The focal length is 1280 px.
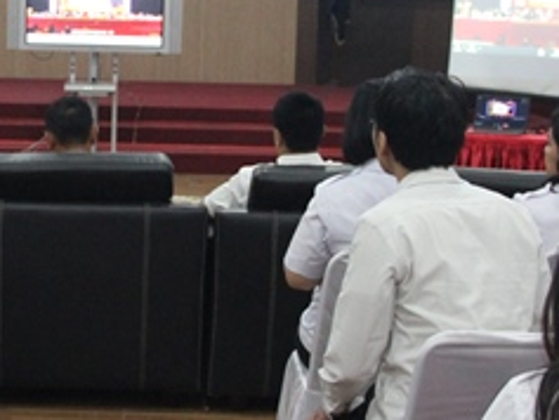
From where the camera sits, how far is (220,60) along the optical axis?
12.2 m

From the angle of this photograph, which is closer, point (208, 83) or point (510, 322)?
point (510, 322)

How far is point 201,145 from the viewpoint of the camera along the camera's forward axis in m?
10.1

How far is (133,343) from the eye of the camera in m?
4.22

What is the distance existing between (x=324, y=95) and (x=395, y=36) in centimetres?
121

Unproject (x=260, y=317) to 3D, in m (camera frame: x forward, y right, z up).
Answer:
(4.23, -0.06, -0.35)

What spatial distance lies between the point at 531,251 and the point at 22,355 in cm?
216

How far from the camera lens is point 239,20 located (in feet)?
39.8

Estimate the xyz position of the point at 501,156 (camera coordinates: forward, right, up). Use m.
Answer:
(8.15, 1.35, 0.33)

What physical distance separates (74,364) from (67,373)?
4cm

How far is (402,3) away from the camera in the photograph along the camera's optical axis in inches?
489

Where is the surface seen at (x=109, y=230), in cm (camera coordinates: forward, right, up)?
(410, -55, -7)

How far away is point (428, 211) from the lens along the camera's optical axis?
247 centimetres

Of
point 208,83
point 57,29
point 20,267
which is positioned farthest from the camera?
point 208,83

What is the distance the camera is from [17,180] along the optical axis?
4044mm

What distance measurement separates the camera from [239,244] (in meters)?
4.15

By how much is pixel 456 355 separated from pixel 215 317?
210 cm

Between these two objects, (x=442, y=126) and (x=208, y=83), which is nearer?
(x=442, y=126)

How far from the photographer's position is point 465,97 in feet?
8.95

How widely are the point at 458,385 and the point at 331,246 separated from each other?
1.00 metres

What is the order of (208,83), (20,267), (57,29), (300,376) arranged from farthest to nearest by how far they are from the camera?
(208,83) → (57,29) → (20,267) → (300,376)

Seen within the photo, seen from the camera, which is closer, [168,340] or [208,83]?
[168,340]

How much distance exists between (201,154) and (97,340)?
5578mm
